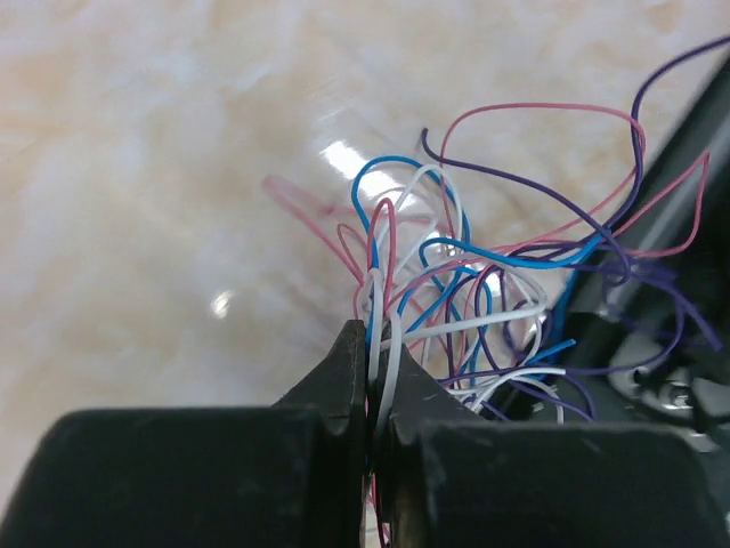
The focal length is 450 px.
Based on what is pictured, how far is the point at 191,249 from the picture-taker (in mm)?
162

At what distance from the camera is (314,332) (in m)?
0.17

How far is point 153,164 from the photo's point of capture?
158 mm

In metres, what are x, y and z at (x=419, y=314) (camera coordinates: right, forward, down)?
(0.019, 0.178, 0.016)

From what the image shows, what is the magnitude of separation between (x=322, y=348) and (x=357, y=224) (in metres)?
0.05

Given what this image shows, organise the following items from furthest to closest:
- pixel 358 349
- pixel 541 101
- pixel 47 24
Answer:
pixel 541 101, pixel 47 24, pixel 358 349

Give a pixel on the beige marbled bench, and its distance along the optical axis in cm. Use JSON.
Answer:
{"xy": [137, 171], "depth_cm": 15.7}

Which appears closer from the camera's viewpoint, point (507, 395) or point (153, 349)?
point (153, 349)

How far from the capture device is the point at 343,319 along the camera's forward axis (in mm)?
174

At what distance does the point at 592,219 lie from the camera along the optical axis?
19.2 centimetres

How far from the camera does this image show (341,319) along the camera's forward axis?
17.4 centimetres

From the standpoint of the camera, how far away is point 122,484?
0.03 meters

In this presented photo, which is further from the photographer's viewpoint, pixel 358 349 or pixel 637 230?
pixel 637 230

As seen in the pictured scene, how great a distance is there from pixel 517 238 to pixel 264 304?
0.11m

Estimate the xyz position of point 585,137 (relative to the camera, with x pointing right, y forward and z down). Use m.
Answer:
(0.092, 0.190, -0.059)

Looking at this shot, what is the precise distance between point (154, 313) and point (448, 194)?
0.12m

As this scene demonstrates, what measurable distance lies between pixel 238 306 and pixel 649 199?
0.18 m

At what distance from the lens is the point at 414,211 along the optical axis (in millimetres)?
177
